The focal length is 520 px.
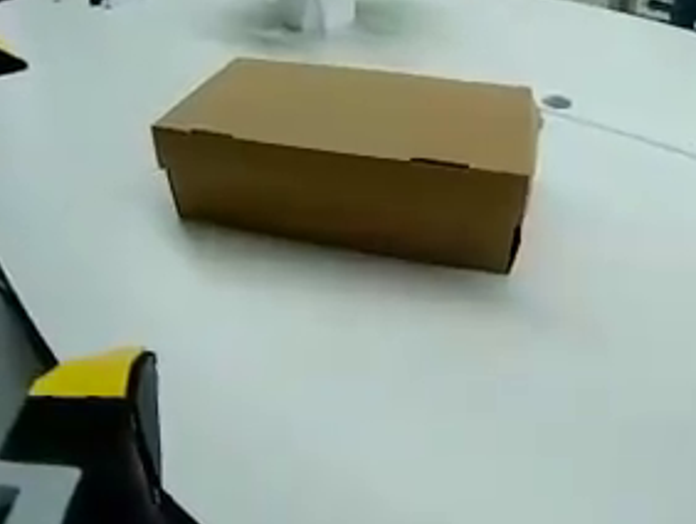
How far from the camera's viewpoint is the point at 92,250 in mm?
422

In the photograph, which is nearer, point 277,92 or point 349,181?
point 349,181

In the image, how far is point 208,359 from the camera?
340 millimetres

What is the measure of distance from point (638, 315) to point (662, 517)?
0.16 metres

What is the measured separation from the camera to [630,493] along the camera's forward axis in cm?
24.2

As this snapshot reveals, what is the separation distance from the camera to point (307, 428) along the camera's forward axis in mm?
300

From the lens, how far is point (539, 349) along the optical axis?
0.33m

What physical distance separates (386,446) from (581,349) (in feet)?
0.47

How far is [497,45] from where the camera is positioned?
30.11 inches

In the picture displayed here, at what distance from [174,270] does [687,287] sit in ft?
1.33

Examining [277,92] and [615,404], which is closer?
[615,404]

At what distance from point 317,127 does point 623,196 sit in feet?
0.97

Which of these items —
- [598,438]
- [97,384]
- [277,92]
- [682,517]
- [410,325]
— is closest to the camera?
[97,384]

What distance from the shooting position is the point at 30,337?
0.35 metres

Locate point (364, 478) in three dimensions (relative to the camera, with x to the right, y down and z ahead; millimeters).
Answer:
(4, 122, 274)

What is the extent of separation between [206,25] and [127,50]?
0.555ft

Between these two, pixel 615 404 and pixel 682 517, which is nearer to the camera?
pixel 682 517

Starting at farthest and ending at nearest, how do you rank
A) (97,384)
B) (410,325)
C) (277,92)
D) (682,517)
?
(277,92)
(410,325)
(682,517)
(97,384)

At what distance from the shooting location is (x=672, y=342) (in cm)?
31.3

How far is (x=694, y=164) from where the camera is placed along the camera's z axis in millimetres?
476

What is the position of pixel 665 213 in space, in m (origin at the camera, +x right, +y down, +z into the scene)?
(0.292, -0.033, 0.419)

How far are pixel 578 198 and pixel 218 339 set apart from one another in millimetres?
337

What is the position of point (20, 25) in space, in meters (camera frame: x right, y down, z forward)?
(-0.857, -0.505, 1.025)
